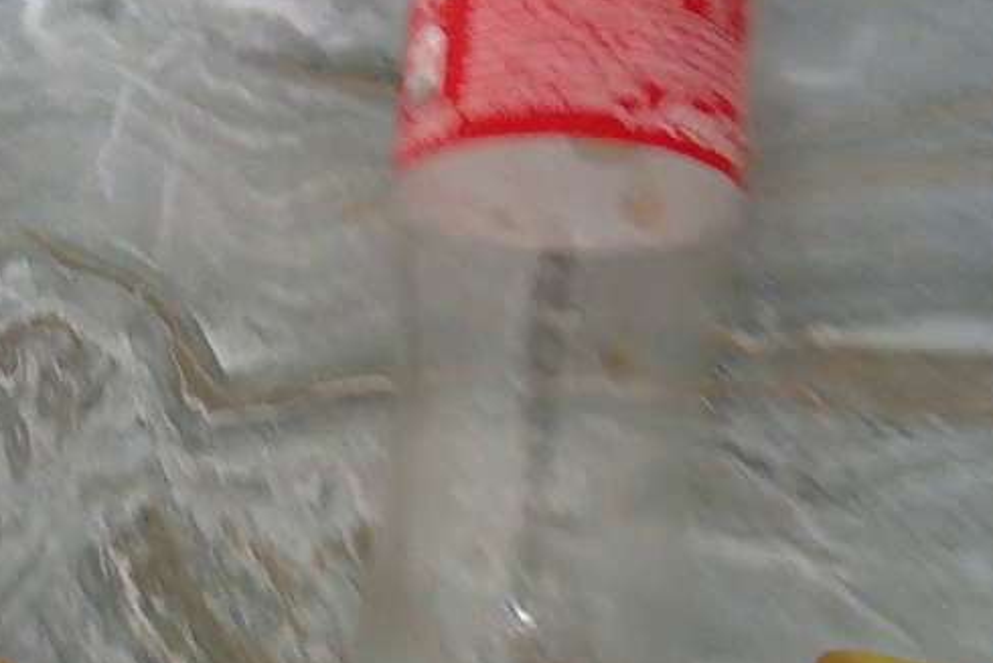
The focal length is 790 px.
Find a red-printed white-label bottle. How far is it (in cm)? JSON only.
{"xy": [572, 153], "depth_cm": 11.9}
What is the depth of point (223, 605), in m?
0.203
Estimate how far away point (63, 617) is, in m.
0.224
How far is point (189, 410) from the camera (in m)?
0.213
